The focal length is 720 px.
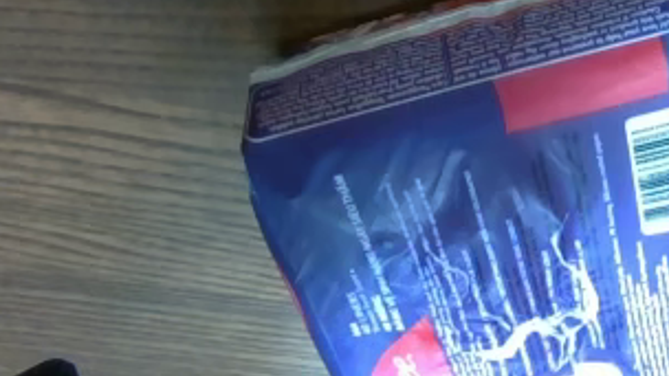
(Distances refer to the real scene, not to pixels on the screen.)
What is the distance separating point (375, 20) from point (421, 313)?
0.083 meters

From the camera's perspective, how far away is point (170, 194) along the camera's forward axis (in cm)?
24.5

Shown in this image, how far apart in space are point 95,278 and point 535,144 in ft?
0.574

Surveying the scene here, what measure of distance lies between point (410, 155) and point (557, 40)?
4.2cm

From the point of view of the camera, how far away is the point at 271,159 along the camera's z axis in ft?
0.553

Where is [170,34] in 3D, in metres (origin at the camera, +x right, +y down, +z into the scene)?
(-0.047, -0.045, 0.216)

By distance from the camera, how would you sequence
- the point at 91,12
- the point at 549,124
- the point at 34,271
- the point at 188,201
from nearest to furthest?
the point at 549,124, the point at 91,12, the point at 188,201, the point at 34,271

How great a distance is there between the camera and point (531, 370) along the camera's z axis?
189 millimetres

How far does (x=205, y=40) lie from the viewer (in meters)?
0.215

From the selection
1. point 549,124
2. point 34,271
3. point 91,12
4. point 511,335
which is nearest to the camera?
point 549,124

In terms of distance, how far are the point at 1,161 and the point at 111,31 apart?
62 mm

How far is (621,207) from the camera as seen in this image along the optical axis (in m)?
0.160

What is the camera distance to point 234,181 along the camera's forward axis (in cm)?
24.0

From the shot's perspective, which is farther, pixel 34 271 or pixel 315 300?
pixel 34 271

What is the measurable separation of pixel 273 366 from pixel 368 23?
0.464ft

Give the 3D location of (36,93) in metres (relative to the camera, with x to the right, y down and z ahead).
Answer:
(-0.089, -0.029, 0.232)

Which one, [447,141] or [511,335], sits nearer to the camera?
[447,141]

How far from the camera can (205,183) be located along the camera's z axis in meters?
0.242

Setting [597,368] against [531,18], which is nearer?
[531,18]

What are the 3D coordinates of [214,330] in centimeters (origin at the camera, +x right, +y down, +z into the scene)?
(-4.2, 5.2, 27.5)

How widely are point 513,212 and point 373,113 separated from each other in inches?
1.56

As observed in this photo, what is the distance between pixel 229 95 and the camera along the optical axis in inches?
8.79

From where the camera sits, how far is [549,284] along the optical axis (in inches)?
6.85
